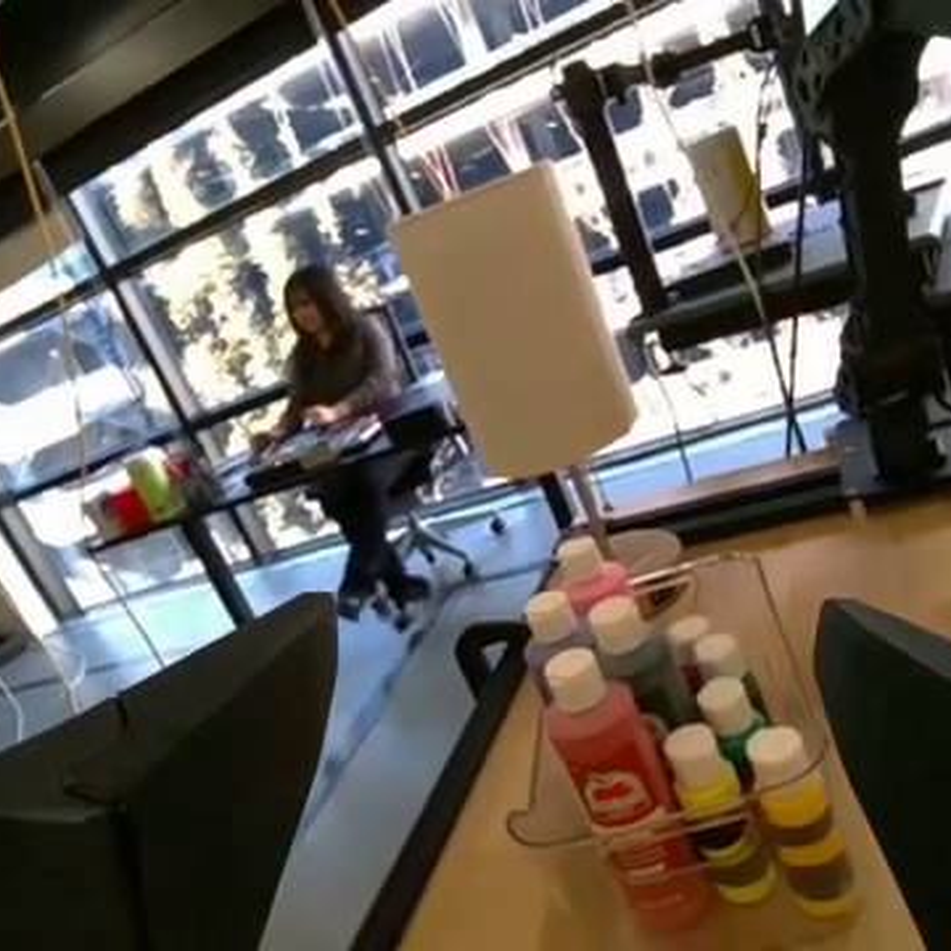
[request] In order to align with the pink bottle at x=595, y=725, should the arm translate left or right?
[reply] right
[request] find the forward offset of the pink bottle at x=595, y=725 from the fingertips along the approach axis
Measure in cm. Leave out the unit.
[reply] 27
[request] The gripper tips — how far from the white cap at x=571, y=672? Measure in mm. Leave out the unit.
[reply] 340
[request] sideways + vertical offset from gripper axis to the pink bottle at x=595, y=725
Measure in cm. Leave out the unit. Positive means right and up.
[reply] (4, -21)
